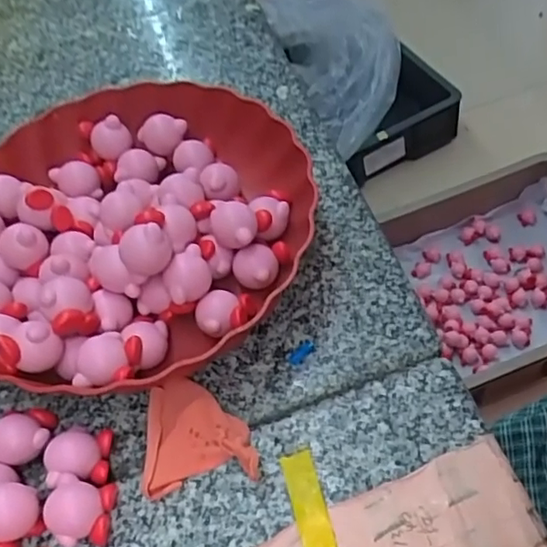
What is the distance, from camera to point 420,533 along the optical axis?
0.963ft

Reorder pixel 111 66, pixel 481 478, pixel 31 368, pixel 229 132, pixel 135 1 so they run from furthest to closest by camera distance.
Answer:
pixel 135 1 → pixel 111 66 → pixel 229 132 → pixel 31 368 → pixel 481 478

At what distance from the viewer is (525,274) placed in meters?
1.22

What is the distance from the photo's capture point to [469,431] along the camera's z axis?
0.32 meters

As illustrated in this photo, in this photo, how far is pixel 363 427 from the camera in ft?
1.11

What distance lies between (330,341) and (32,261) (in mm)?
202

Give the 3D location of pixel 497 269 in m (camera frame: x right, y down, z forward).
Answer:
(0.469, -0.009, 1.239)

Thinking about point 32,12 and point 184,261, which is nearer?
point 184,261

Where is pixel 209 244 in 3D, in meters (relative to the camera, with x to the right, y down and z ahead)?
(-0.040, -0.018, 0.396)

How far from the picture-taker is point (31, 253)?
417 millimetres

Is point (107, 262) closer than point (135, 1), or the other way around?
point (107, 262)

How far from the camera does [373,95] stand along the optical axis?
4.799 feet

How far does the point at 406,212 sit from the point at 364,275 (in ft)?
2.86

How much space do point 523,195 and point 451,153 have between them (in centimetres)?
29.2

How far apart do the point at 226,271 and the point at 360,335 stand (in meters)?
0.10

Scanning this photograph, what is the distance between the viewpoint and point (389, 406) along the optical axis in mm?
341

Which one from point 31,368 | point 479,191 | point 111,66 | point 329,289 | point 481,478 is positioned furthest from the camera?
point 479,191

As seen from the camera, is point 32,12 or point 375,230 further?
point 32,12

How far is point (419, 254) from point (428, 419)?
100.8cm

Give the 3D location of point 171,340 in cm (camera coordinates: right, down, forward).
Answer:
(-6.4, 4.3, 39.5)

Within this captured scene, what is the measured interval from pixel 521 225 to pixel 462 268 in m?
0.18

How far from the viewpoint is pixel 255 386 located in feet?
1.23

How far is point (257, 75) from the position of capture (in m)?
0.56
